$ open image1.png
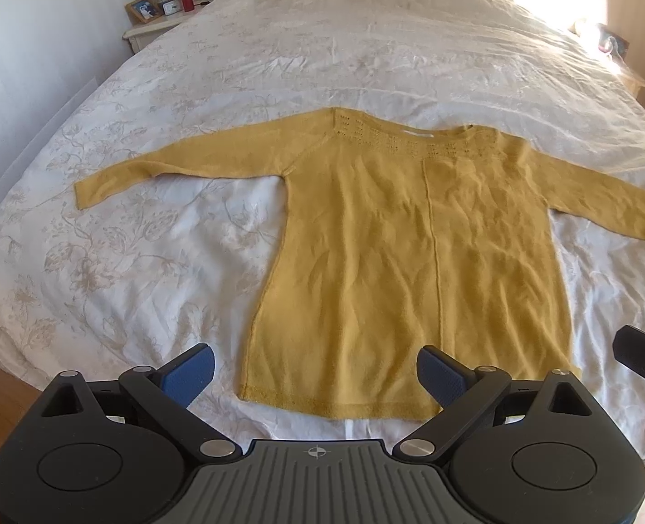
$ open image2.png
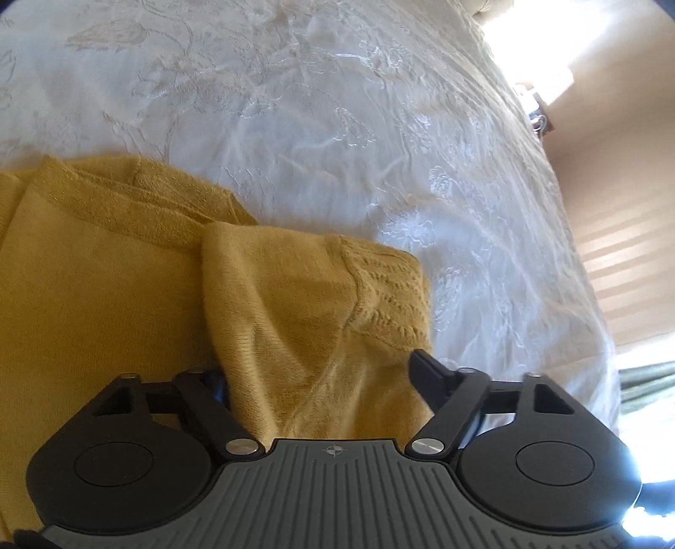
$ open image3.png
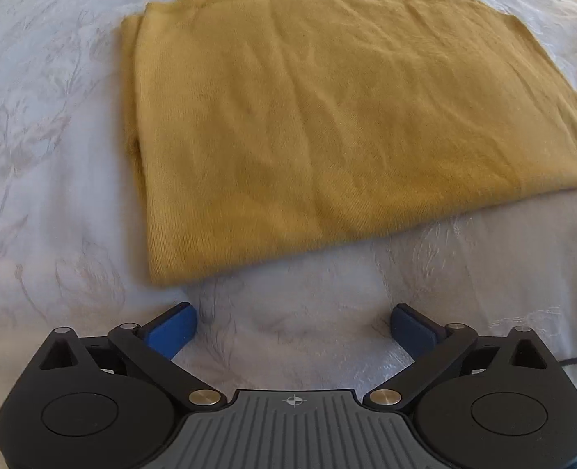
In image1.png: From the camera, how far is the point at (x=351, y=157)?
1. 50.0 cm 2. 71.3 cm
1
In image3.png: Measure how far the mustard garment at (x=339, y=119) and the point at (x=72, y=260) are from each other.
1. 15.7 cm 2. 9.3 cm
1
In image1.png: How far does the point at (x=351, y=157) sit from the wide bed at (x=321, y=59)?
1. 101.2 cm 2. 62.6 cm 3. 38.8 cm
3
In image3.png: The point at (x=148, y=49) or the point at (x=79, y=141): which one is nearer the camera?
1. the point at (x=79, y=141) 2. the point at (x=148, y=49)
1
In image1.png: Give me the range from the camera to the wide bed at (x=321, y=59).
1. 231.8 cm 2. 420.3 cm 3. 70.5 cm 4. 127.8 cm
3
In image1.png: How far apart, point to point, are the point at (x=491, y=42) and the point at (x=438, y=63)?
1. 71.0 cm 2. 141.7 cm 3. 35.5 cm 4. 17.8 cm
3
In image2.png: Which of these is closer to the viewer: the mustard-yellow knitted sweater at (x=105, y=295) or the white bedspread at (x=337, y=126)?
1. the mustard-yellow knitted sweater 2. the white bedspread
1
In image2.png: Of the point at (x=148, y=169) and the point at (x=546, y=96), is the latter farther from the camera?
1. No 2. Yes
2
